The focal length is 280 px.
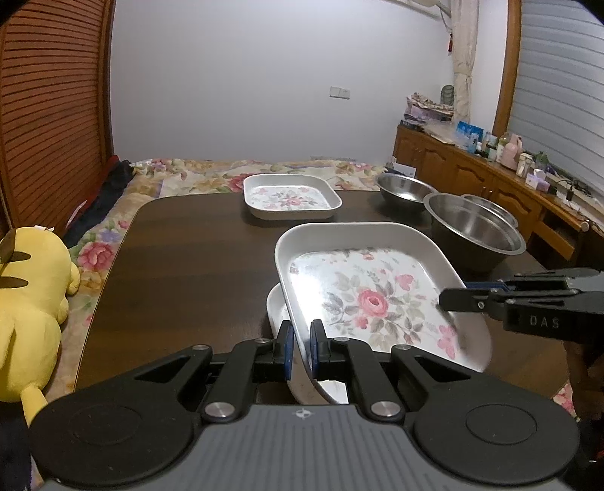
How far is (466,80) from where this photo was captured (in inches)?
64.54

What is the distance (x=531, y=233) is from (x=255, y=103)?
202.2cm

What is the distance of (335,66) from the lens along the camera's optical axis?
181.1 centimetres

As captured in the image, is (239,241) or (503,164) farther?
(503,164)

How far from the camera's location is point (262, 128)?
6.544ft

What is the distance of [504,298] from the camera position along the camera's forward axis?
14.7 cm

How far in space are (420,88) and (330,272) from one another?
2590 mm

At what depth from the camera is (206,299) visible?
0.842 ft

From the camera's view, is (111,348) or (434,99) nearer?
(111,348)

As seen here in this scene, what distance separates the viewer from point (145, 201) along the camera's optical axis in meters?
0.93

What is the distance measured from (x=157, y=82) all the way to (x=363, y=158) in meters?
1.84

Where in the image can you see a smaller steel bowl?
(406, 190)

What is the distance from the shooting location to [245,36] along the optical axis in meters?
1.51

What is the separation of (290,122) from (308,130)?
0.17 m

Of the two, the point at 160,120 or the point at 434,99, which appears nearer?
the point at 160,120

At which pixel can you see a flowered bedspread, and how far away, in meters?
[211,172], 1.285 meters

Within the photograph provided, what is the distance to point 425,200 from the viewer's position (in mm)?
376

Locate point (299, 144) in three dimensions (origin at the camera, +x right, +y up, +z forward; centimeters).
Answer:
(-5.5, 94.2, 214.3)

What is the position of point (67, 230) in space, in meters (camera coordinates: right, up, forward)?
(-0.761, 0.095, 0.644)
